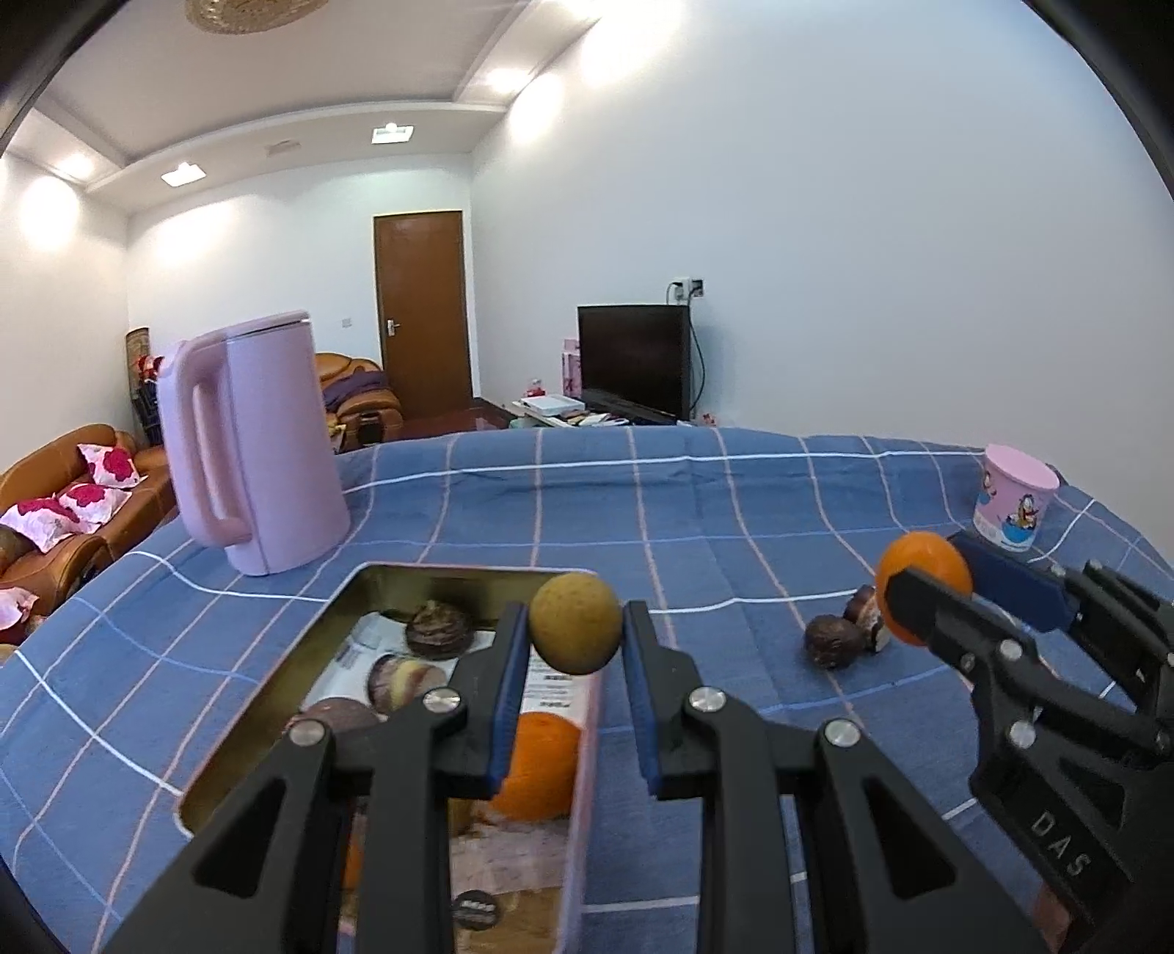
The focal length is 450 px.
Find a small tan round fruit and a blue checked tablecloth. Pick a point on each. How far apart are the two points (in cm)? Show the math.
Small tan round fruit: pixel (575, 622), depth: about 10.7 cm
Blue checked tablecloth: pixel (660, 499), depth: about 39.5 cm
Gap in the image plane: about 8.3 cm
Depth gap = 39.5 - 10.7 = 28.8 cm
Straight-line distance = sqrt(gap in the image plane^2 + depth gap^2) = sqrt(8.3^2 + 28.8^2) = 30.0 cm
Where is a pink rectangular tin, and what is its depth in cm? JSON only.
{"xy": [583, 778], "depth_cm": 12.7}
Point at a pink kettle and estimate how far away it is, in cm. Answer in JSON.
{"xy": [253, 448], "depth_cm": 28.9}
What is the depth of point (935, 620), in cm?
9.0
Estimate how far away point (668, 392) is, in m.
1.674
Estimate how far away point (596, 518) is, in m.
0.388
